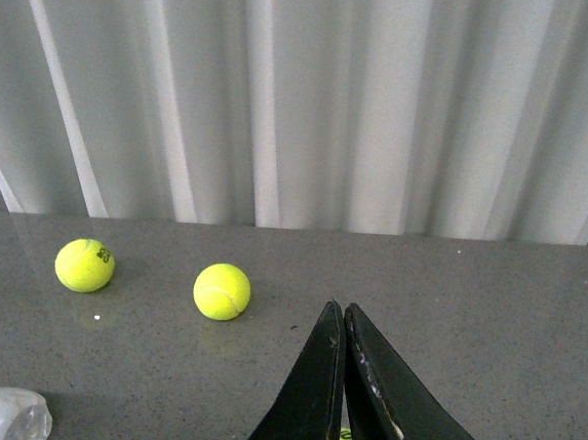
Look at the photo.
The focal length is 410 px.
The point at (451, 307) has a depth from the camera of 52.8 centimetres.
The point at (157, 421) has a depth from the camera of 38.2 centimetres.
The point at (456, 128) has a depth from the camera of 61.6 centimetres.
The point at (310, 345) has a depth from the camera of 8.3 centimetres.
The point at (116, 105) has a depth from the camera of 62.2 centimetres.
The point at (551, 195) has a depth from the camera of 65.1 centimetres.
